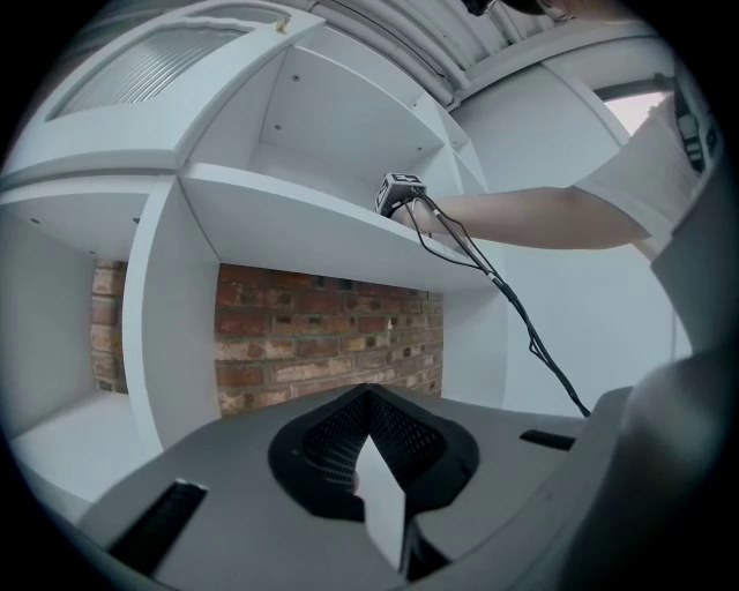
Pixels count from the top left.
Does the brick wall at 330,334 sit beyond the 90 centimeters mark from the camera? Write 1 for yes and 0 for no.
0
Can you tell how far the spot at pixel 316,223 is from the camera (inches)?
That's 6.4 inches.
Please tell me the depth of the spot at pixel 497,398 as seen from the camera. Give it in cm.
Its depth is about 46.2 centimeters.
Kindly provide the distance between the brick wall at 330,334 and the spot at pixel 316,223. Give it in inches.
About 14.1 inches, straight-line.
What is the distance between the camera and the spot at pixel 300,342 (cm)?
Roughly 41.4 centimeters from the viewpoint.
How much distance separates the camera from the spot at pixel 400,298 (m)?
It's about 0.643 meters away.
